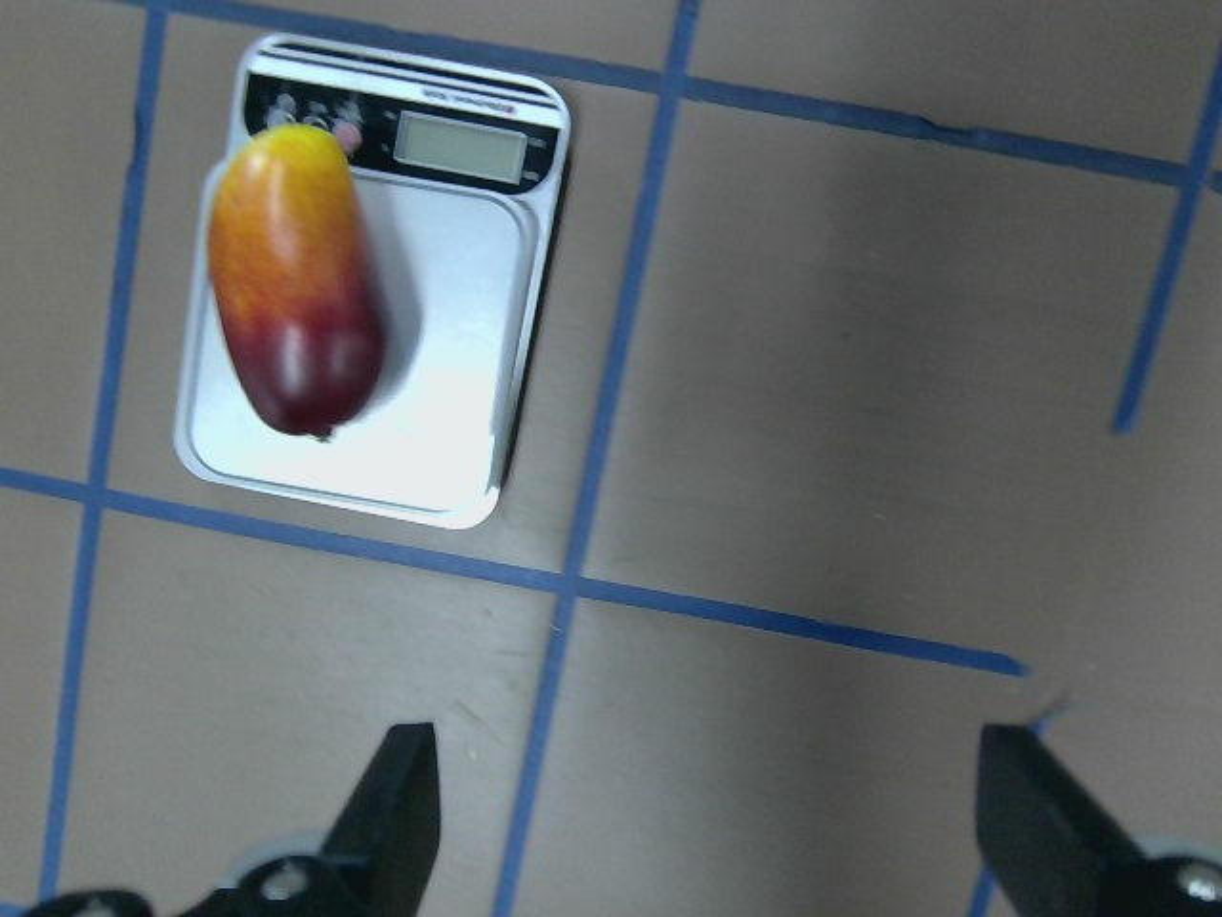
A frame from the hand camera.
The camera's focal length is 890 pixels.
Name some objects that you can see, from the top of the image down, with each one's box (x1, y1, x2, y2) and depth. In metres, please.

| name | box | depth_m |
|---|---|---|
| white digital kitchen scale | [176, 34, 571, 527] | 0.395 |
| red and yellow mango | [208, 124, 386, 439] | 0.348 |

